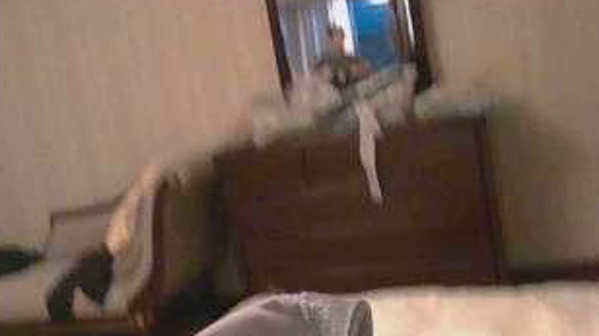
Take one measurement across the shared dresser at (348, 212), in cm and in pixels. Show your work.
Actual size ≈ 113.8 cm
Endpoints: (232, 224), (494, 198)
Size in the image = √((494 − 232)² + (224 − 198)²) = 263 px
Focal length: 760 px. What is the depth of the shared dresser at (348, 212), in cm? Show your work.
Depth = focal length × actual size / size in the image = 760 × 113.8 / 263 = 328.9 cm
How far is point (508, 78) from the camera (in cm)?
346.0
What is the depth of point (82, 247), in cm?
406.8
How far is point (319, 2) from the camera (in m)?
3.557
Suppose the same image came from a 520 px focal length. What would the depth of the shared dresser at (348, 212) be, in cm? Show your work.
Depth = focal length × actual size / size in the image = 520 × 113.8 / 263 = 225.0 cm
